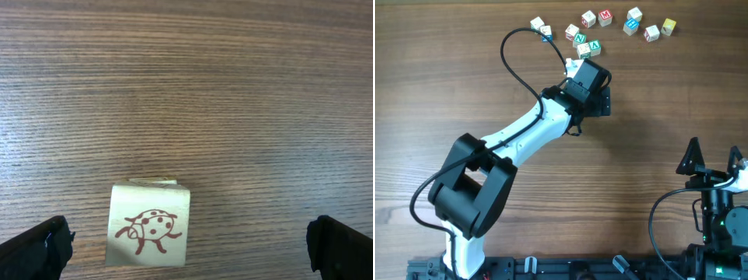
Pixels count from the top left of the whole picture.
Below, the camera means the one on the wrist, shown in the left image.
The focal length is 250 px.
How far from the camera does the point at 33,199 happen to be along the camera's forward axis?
14.6 cm

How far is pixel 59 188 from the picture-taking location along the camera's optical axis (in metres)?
0.15

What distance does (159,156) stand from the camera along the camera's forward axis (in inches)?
6.25

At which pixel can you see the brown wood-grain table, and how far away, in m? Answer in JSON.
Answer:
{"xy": [255, 93], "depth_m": 0.172}

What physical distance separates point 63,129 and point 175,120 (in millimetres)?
68

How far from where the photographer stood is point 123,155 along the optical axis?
0.16m

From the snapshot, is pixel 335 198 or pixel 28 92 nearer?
pixel 28 92

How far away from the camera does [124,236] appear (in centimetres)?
9.5

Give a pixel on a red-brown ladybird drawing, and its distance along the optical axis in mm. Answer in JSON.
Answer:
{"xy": [150, 234], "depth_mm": 96}

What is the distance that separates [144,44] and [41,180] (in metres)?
0.10

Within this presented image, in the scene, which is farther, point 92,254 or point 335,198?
point 335,198

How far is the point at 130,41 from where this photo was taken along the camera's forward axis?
0.16 meters

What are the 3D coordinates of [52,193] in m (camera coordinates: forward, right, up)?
(0.148, -0.078, -0.031)

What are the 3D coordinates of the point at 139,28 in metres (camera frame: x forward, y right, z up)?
(0.163, -0.030, 0.072)

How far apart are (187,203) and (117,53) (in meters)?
0.11

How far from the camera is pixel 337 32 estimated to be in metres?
0.18

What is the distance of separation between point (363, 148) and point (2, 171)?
0.24m

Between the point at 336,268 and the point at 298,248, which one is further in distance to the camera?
the point at 298,248

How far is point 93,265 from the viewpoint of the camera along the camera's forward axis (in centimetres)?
14.8
